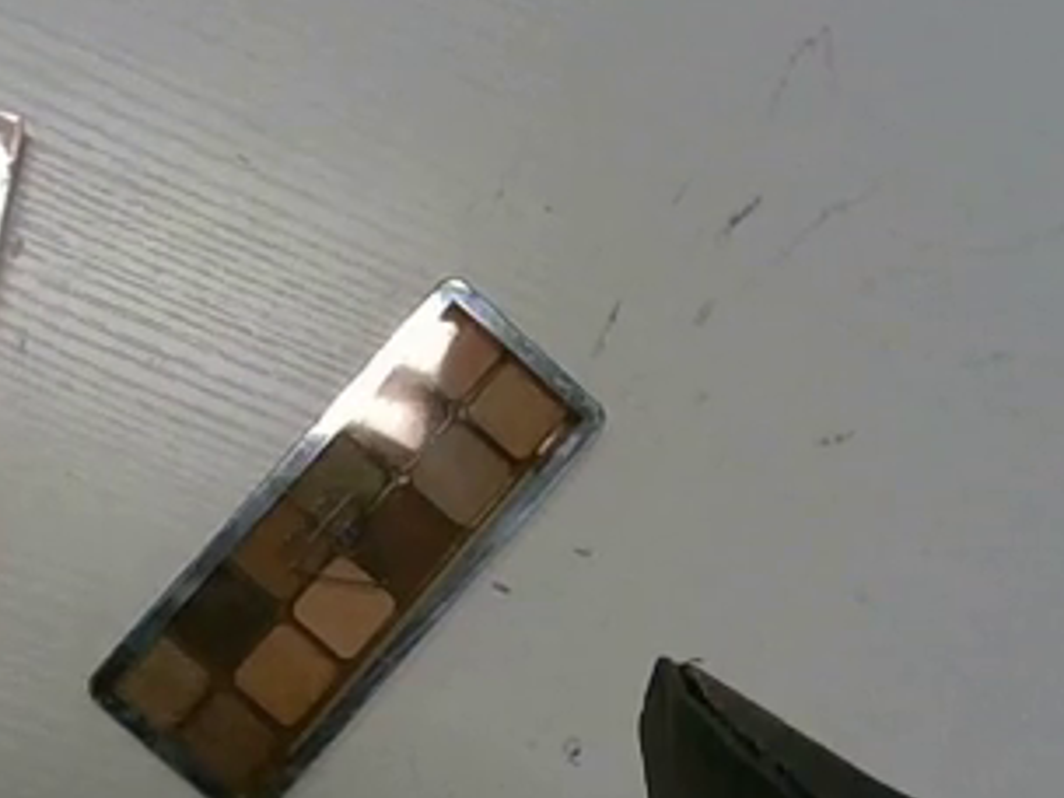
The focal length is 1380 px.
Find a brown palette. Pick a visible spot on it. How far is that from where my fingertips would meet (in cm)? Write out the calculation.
Where the fingertips would meet: at (278, 691), depth: about 14.9 cm
Brown palette: at (309, 596), depth: about 32.2 cm
Ahead = object depth - fingertip depth = 32.2 - 14.9 = 17.3 cm
Right of the fingertips: about 0.0 cm
Down from the fingertips: about -0.3 cm
Distance = sqrt(ahead^2 + right^2 + down^2) = sqrt(17.3^2 + 0.0^2 + (-0.3)^2) = 17.3 cm
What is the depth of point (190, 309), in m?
0.324
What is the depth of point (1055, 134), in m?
0.348
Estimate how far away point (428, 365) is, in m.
0.325
